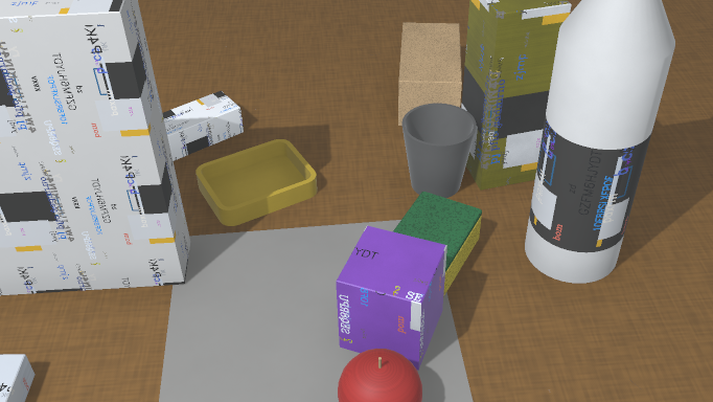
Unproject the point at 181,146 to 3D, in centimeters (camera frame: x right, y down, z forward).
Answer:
(-19.6, -6.2, 88.4)

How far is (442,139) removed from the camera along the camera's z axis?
845 mm

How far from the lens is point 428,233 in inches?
28.85

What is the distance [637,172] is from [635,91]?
0.302ft

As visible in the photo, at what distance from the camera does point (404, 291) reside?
61.7cm

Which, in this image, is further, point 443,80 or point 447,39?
point 447,39

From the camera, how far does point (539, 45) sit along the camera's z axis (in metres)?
0.738

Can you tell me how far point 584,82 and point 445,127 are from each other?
24.6cm

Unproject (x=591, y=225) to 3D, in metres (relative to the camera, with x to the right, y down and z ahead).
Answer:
(0.205, 0.021, 0.686)

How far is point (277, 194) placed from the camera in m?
0.808

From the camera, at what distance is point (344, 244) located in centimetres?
78.0

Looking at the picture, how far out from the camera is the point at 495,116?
2.554ft

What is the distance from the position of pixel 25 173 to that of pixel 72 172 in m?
0.038

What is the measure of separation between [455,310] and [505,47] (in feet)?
0.808

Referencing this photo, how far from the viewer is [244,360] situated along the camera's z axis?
2.210 ft
